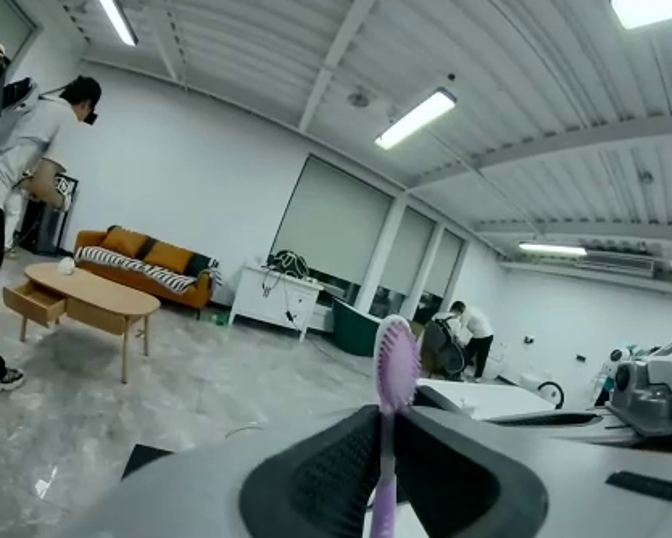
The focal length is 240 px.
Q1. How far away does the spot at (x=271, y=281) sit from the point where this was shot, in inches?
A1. 117.8 in

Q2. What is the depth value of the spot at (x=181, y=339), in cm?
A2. 208.5 cm

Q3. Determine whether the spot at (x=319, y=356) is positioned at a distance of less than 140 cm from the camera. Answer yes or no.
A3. no

